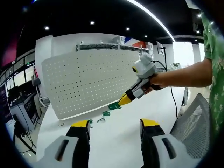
<question>So how far away from us is the white table @ (119,140) in this picture (m)?</question>
<answer>~0.23 m</answer>
<question>Estimate how far from the lens the green hook @ (114,106) is. (in m)</question>
<answer>~0.26 m</answer>
<question>How much extra distance from the camera does pixel (149,40) have compared with pixel (161,32) (m)?</question>
<answer>~1.28 m</answer>
<question>depth of the white perforated mounting plate @ (91,80)
(in m)</question>
<answer>~0.42 m</answer>
<question>Which one is closer to the lens, pixel (96,60) or pixel (101,46), in this image?</question>
<answer>pixel (96,60)</answer>
<question>How far from the camera would you say pixel (145,76) is (m)?</question>
<answer>~0.22 m</answer>
